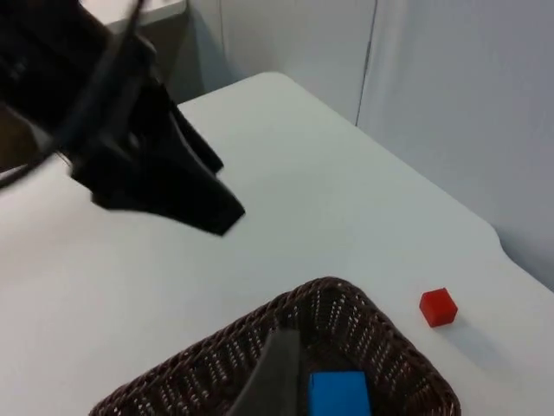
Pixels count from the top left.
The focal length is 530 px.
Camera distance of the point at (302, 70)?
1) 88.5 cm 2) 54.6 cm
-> 1) 88.5 cm
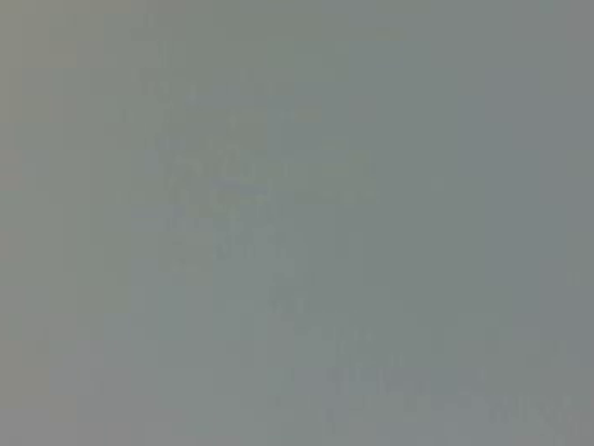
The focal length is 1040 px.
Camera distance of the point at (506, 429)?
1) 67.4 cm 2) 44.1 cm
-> 2) 44.1 cm
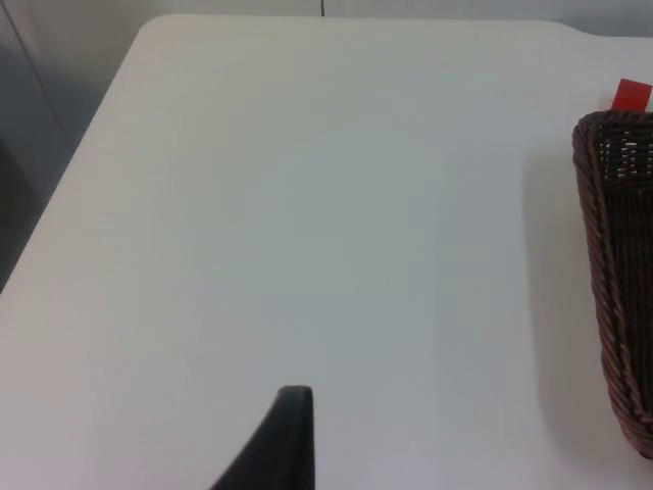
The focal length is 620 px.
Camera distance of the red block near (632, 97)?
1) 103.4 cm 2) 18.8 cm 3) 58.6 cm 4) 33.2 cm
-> 3) 58.6 cm
